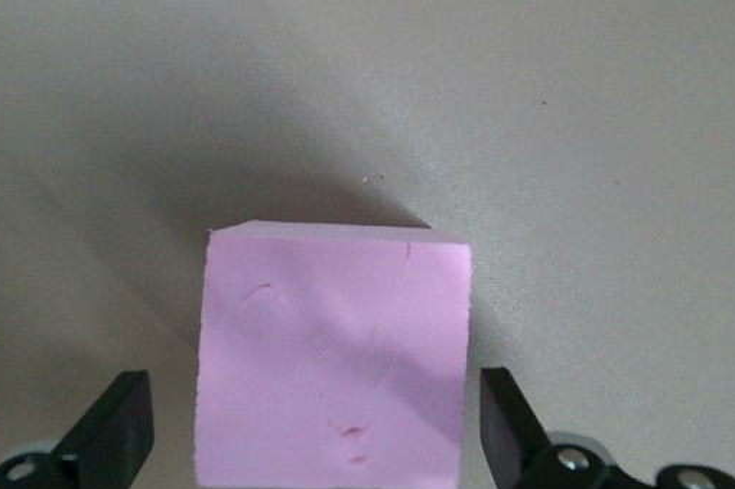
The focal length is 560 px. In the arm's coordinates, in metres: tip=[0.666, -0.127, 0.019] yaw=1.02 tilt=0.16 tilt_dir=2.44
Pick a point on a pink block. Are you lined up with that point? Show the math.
Pink block: at (337, 325)
Spot straight below the gripper: (317, 378)
Error right in the picture ≈ 0.006 m
Error up in the picture ≈ 0.023 m
Picture right, in the arm's axes = (cos(yaw), sin(yaw)) = (cos(1.02), sin(1.02)) = (0.523, 0.852)
Picture up, in the arm's axes = (-sin(yaw), cos(yaw)) = (-0.852, 0.523)
Move = error right * picture right + error up * picture up = 0.006 * (0.523, 0.852) + 0.023 * (-0.852, 0.523) = (-0.016, 0.017) m
Target = tip + move = (0.666, -0.127) + (-0.016, 0.017) = (0.650, -0.110) m
Distance to move = sqrt((-0.016)^2 + 0.017^2) = 0.023 m
Lined up (within 0.02 m)? 0.023 >= 0.02, so no
